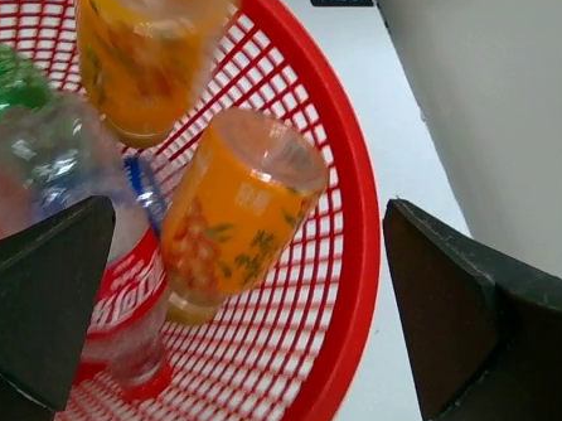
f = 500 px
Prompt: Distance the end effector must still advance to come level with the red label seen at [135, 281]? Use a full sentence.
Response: Counting only the direction the gripper points, the red label seen at [135, 281] is ahead of the jaw tips by 0.018 metres.

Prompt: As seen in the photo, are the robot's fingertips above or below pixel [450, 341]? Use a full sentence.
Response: The robot's fingertips appear above pixel [450, 341] in the photo.

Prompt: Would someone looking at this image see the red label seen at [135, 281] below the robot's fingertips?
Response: Yes.

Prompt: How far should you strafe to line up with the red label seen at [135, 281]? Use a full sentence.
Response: With respect to the gripper tips, the lateral displacement of the red label seen at [135, 281] is 0.055 metres to the left.

